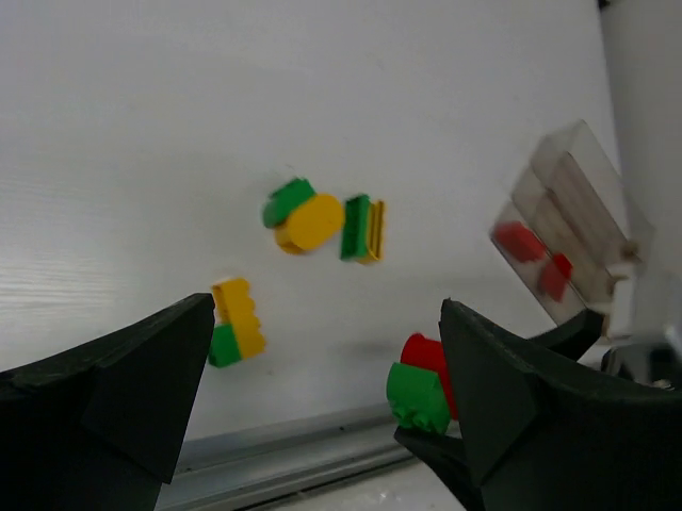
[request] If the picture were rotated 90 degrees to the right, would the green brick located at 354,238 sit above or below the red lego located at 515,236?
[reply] above
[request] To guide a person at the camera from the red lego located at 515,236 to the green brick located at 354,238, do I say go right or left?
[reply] left
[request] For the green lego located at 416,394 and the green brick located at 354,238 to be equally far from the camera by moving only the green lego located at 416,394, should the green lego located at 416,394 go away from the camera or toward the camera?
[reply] away from the camera
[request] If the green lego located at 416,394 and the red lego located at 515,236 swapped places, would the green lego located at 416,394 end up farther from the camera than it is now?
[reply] yes
